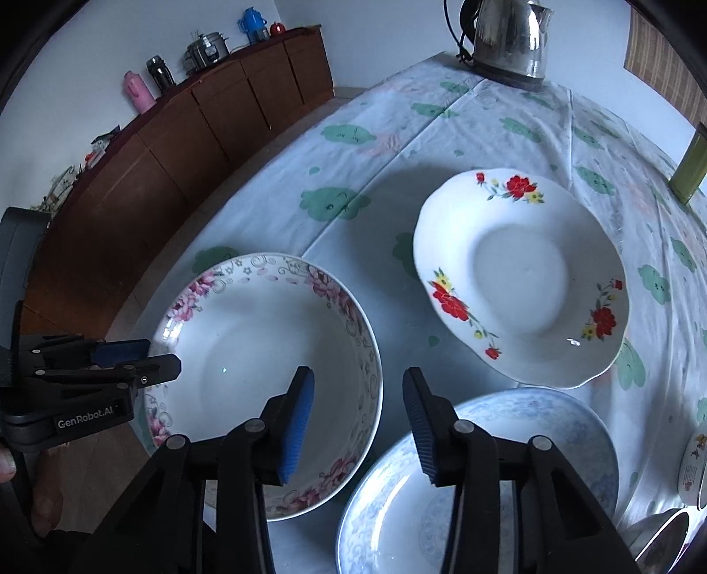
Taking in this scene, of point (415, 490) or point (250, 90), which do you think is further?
point (250, 90)

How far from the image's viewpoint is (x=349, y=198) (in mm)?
232

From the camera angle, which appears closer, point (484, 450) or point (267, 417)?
point (484, 450)

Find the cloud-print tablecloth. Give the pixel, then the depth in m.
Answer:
[397, 132], 0.272 m

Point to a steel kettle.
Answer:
(507, 39)

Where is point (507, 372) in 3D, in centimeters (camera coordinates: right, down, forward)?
(8.0, 3.6, 12.6)

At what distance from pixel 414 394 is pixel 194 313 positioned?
17.3cm

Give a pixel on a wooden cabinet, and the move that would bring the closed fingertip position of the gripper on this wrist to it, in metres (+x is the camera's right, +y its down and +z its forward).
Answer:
(176, 146), offset (-1.097, -0.999, 1.048)

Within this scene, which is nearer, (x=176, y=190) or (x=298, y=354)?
(x=298, y=354)

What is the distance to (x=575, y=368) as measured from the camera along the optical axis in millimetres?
125

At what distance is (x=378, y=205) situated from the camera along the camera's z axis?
22.4 cm

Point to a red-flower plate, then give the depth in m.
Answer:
(522, 274), 0.179 m

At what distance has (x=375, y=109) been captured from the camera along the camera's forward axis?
304 mm

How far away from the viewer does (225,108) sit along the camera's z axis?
128.1 cm

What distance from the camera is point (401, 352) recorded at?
0.560ft

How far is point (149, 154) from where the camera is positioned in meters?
1.048

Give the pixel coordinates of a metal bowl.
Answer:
[663, 543]

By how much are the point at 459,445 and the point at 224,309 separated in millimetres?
187

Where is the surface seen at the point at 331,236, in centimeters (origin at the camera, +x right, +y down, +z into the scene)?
(-2.0, -5.5, 21.6)

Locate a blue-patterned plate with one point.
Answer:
(551, 436)

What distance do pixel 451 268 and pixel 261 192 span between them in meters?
0.205

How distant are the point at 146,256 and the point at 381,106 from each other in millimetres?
1766

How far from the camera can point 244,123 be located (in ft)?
4.861
